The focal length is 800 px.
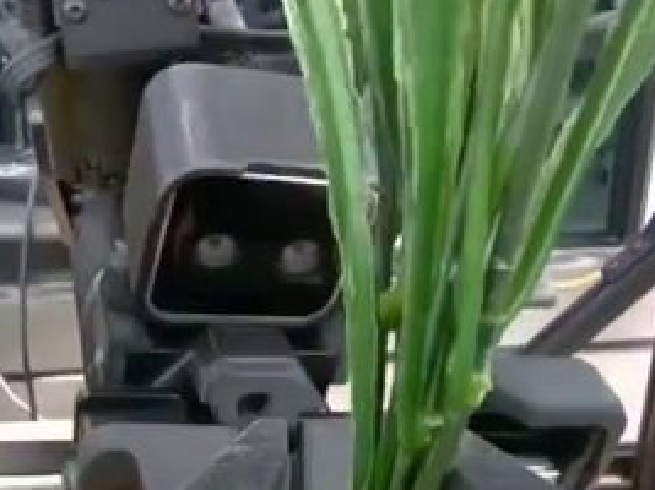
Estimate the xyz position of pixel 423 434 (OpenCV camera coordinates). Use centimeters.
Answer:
(1.1, 2.2, 9.2)

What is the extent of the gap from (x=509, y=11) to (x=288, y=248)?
4.02 inches

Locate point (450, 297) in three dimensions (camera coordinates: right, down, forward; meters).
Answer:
(0.013, 0.006, 0.088)

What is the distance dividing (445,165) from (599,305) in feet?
1.65

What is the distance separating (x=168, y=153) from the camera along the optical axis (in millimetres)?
158

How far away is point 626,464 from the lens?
64.0cm

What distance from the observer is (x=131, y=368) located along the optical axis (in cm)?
17.8

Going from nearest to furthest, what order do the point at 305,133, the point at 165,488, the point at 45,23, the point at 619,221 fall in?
the point at 165,488 < the point at 305,133 < the point at 45,23 < the point at 619,221

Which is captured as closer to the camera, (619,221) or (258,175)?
(258,175)

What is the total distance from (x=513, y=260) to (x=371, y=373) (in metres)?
0.02

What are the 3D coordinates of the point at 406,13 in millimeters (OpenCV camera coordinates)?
(7, -22, 79)

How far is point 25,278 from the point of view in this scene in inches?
33.93

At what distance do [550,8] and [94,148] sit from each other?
0.16m

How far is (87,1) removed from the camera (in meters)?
0.20

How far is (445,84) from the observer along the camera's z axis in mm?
81

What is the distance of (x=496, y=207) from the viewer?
0.282ft

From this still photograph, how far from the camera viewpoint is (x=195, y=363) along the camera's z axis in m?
0.18

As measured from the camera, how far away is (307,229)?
0.17 metres

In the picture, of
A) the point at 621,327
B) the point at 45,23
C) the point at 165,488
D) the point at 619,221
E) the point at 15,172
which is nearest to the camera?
the point at 165,488

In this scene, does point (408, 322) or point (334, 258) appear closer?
point (408, 322)

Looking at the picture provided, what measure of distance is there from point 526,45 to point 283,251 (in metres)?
0.10

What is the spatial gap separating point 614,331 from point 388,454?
589mm

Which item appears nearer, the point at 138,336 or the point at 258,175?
the point at 258,175
